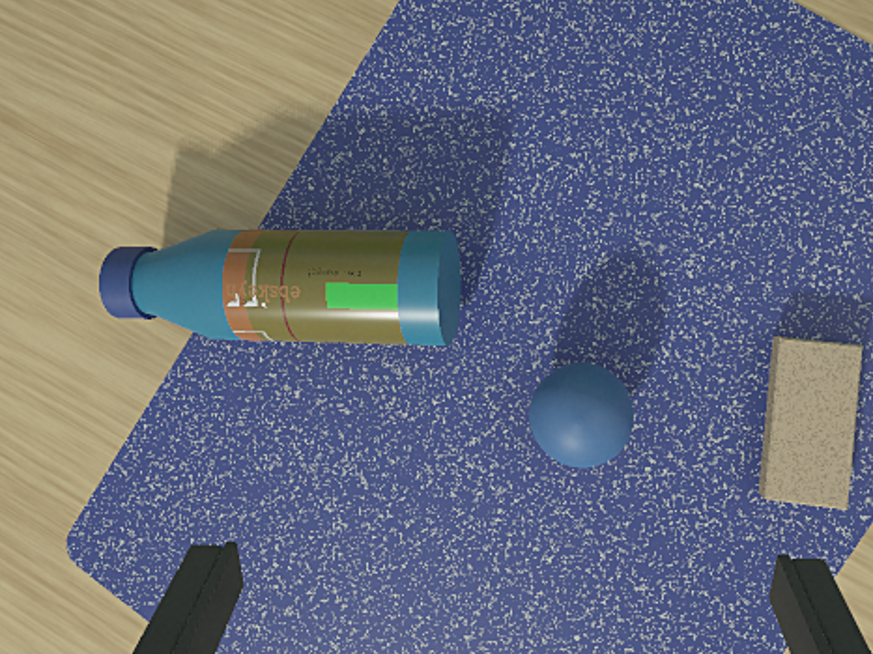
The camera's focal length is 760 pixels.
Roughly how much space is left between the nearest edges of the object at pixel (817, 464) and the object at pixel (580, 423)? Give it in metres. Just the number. 0.052
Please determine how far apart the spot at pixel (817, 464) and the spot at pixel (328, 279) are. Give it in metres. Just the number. 0.196
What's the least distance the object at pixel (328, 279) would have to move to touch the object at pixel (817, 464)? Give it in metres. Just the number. 0.125
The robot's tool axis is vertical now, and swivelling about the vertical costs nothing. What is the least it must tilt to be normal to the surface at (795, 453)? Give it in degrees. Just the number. 0
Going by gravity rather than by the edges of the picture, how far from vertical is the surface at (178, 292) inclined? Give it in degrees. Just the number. 68
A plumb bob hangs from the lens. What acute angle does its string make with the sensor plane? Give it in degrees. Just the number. 77
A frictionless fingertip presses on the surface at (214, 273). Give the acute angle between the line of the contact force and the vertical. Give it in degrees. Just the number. 9
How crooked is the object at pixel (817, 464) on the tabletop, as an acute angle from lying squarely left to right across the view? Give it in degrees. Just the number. 84
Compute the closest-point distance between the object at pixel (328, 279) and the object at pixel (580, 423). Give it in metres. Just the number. 0.038
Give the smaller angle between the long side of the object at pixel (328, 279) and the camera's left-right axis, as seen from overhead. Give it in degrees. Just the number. 1
